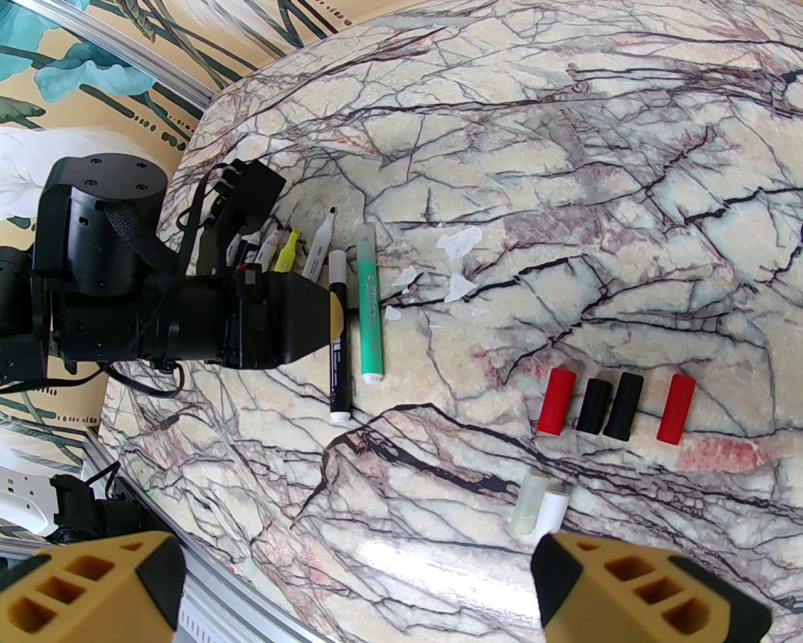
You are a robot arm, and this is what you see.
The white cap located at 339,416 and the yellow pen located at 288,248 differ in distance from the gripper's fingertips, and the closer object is the white cap.
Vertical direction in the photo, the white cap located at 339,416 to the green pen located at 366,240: up.
